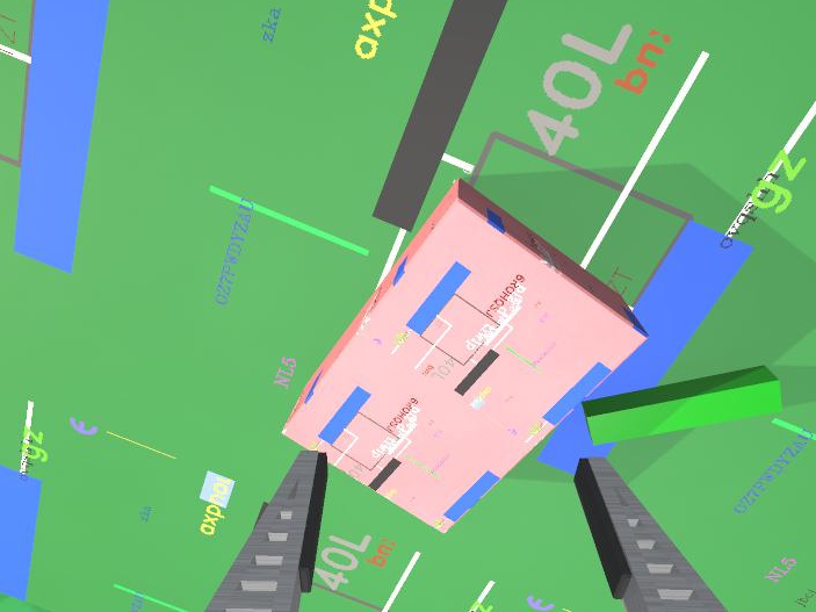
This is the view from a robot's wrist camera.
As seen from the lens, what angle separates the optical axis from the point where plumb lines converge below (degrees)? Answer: 24°
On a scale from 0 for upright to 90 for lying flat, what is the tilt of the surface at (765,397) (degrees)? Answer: 90°
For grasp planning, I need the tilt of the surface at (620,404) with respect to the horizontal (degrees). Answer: 89°
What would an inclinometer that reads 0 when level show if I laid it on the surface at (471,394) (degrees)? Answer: 0°
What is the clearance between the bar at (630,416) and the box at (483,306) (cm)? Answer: 1.9 cm
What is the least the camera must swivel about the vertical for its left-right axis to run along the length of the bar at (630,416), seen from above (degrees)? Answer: 18°
